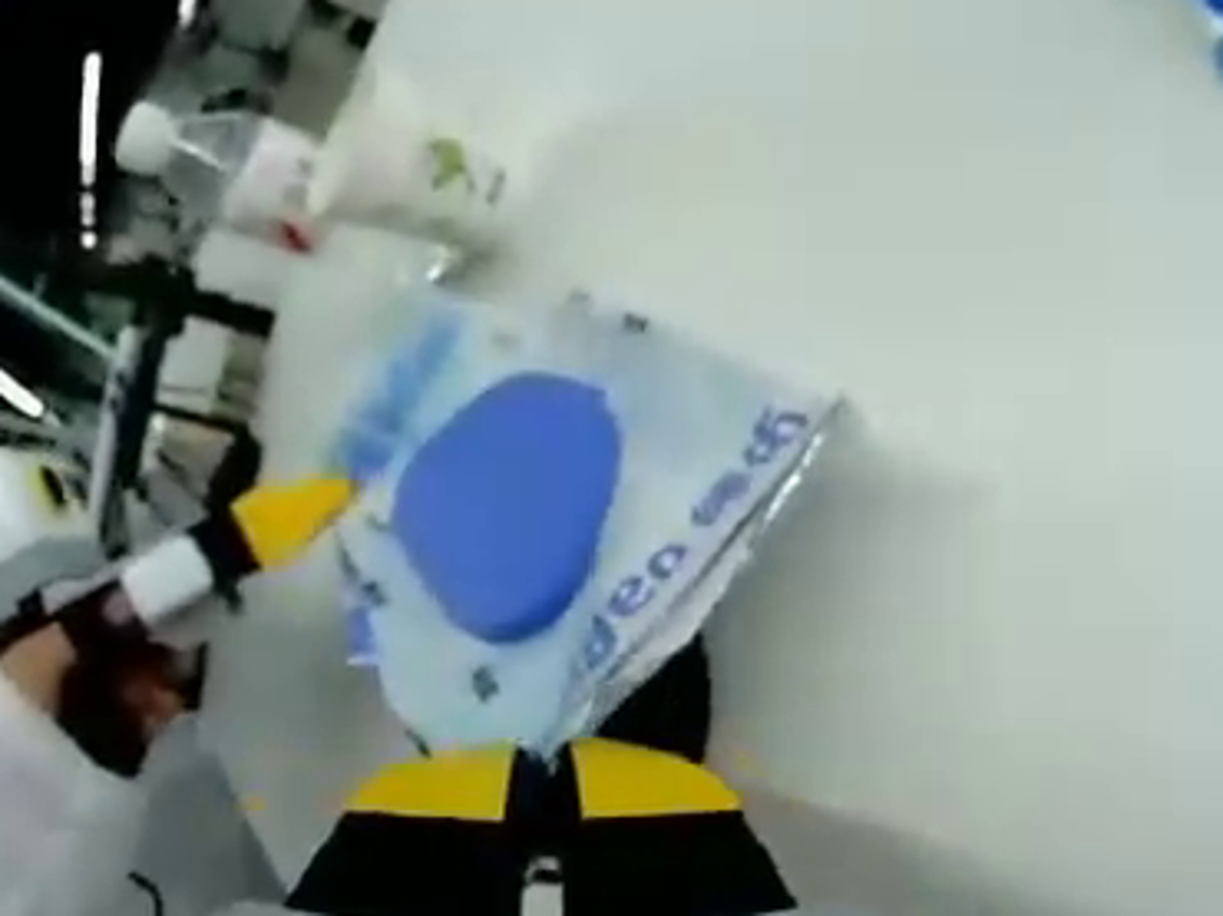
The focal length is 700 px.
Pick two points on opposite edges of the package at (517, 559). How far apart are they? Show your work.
Actual size ≈ 12.4 cm
Opposite edges: (427, 741), (638, 318)
Apparent size = √((638 - 427)² + (741 - 318)²) = 473 px
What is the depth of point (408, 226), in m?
0.281
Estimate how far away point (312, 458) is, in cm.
45.7
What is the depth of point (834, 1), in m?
0.167
